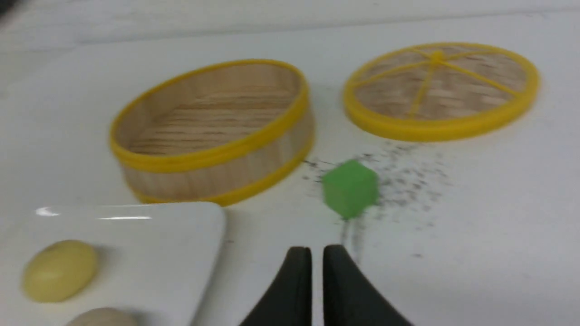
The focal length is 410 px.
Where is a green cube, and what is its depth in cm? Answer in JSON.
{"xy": [351, 180], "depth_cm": 34.8}
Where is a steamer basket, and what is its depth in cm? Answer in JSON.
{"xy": [212, 135], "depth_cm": 47.4}
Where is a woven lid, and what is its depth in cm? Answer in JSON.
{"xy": [442, 91], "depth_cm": 44.6}
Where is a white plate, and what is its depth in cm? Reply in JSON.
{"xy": [157, 241], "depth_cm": 37.8}
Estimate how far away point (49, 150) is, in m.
0.60
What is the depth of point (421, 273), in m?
0.30
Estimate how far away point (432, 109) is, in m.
0.43
